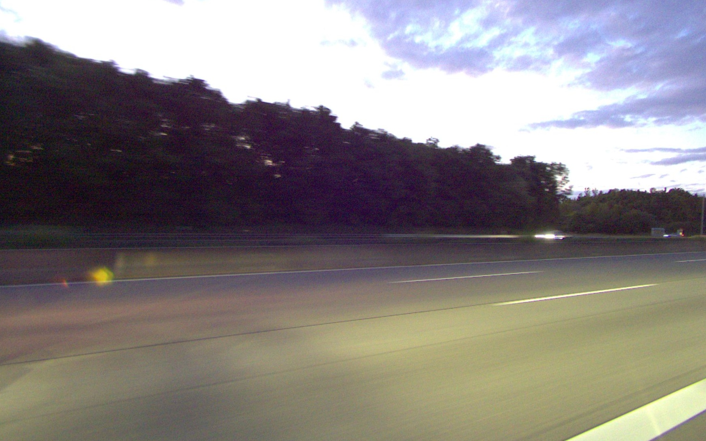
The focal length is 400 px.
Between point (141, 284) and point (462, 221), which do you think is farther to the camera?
point (462, 221)

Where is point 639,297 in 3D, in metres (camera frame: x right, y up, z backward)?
(6.63, -1.70, -9.17)

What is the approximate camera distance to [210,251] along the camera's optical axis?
41.5 feet

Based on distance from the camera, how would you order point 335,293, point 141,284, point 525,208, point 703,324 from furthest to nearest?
point 525,208
point 141,284
point 335,293
point 703,324

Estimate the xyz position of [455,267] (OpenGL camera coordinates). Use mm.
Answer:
(3923, -1757, -15266)

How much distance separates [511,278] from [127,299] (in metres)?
10.4

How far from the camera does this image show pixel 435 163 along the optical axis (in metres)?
53.2

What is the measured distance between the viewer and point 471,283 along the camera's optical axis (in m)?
11.0

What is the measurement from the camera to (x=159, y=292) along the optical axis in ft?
28.7

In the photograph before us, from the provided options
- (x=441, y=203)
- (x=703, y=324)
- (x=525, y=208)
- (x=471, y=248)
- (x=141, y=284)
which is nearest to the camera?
(x=703, y=324)

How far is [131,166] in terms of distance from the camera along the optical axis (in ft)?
116

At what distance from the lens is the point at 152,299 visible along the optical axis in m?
7.92

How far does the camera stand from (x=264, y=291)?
30.0 ft

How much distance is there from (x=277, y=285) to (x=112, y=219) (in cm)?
2933

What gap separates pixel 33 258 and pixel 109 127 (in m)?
24.9

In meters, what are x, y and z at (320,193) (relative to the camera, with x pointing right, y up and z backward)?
(-3.45, 2.78, -42.48)

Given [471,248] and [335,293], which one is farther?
[471,248]

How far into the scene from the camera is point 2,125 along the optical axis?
28341 millimetres

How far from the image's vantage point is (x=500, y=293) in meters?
9.20

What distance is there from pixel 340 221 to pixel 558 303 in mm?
36954

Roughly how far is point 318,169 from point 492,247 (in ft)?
79.6

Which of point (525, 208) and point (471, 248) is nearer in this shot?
point (471, 248)

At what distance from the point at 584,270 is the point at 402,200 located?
34552 mm
